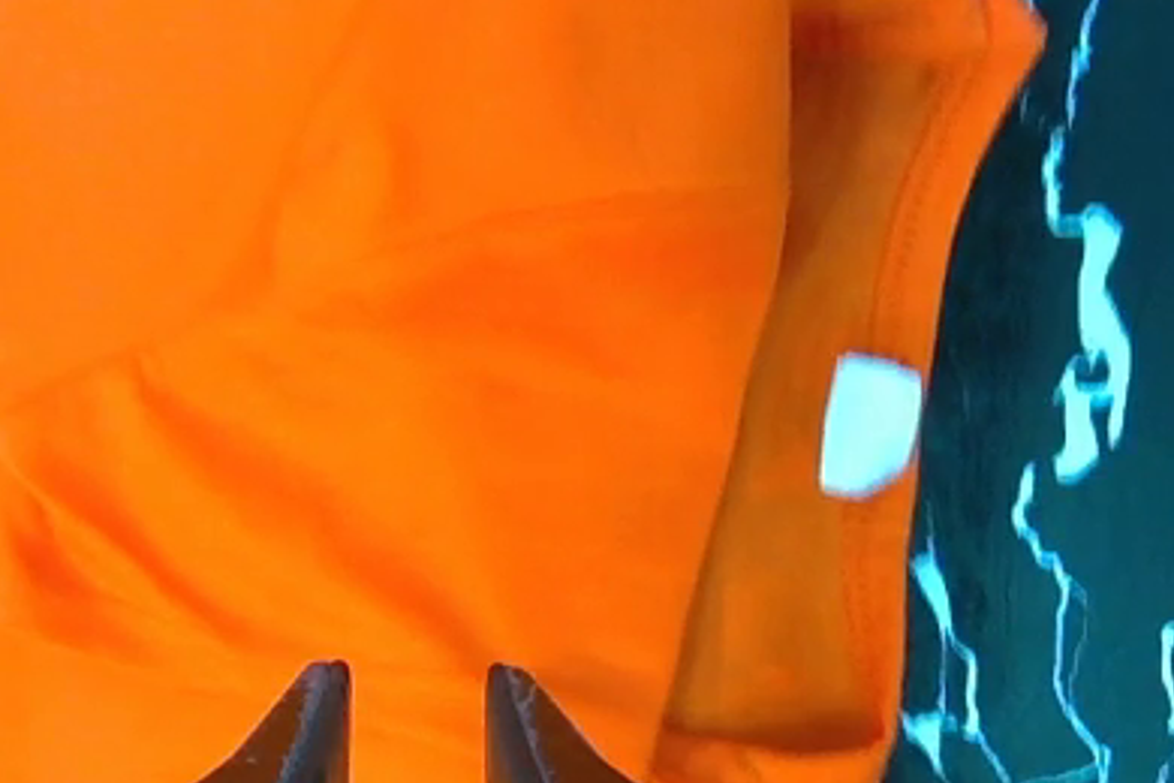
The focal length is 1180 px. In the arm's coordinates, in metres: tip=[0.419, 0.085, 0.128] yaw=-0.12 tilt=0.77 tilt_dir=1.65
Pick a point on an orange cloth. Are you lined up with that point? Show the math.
Orange cloth: at (58, 287)
Going straight down, the gripper lands at: (514, 568)
Gap right in the image ≈ -0.102 m
Gap up in the image ≈ 0.062 m
Image right, in the arm's axes = (cos(yaw), sin(yaw)) = (cos(-0.12), sin(-0.12)) = (0.993, -0.120)
Image up, in the arm's axes = (-sin(yaw), cos(yaw)) = (0.120, 0.993)
Move = gap right × image right + gap up × image up = -0.102 × (0.993, -0.120) + 0.062 × (0.120, 0.993) = (-0.094, 0.074) m
New position = tip + move = (0.419, 0.085) + (-0.094, 0.074) = (0.325, 0.159) m
Length of the move = √((-0.094)² + 0.074²) = 0.120 m
Lined up (within 0.02 m)? 0.120 ≥ 0.02, so no
